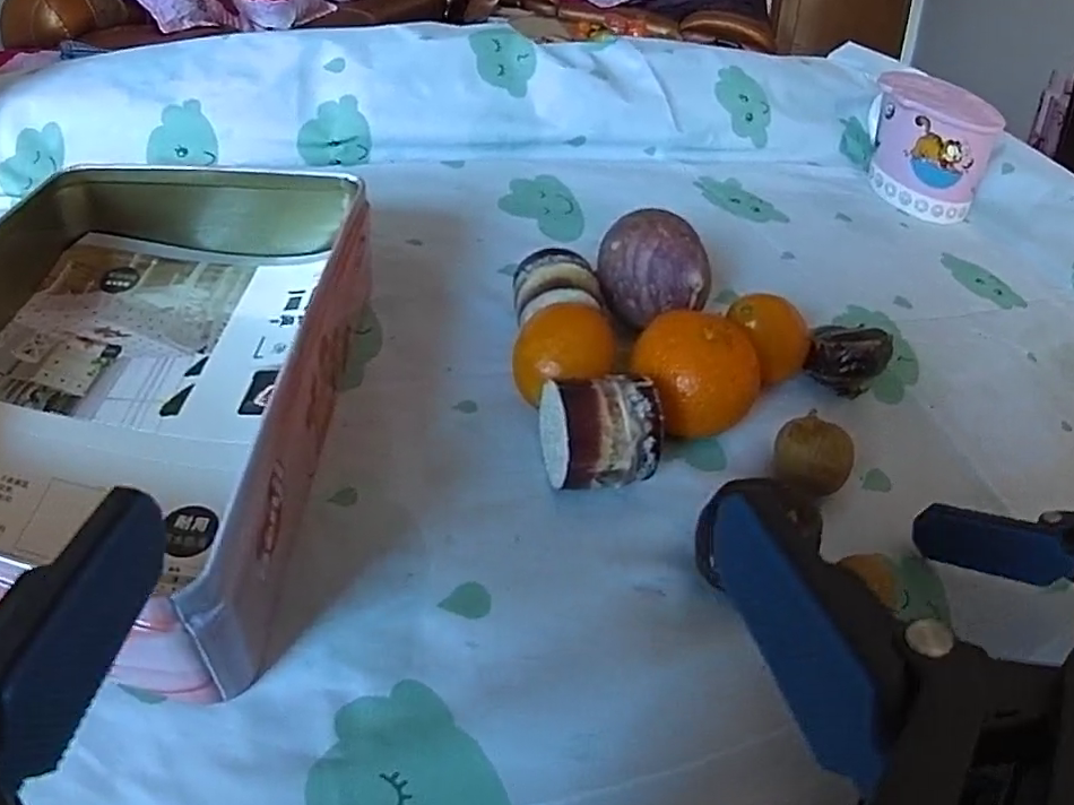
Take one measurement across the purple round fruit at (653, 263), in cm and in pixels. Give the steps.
Real size ≈ 4.2 cm
Opposite edges: (600, 282), (703, 247)
Size in the image = √((703 − 600)² + (282 − 247)²) = 109 px
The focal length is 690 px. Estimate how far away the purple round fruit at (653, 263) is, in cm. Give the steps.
Distance = focal length × real size / size in the image = 690 × 4.2 / 109 = 26.6 cm
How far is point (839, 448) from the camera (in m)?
0.191
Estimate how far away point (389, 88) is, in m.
0.406
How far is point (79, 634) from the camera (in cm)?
7.4
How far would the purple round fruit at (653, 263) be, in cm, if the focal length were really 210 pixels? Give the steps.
Distance = focal length × real size / size in the image = 210 × 4.2 / 109 = 8.1 cm
